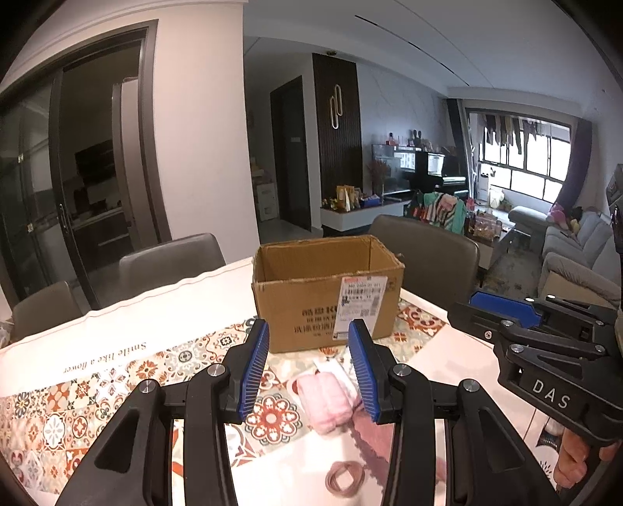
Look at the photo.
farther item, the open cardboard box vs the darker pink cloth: the open cardboard box
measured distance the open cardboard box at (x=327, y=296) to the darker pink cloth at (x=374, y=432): 0.210 meters
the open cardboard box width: 0.232 meters
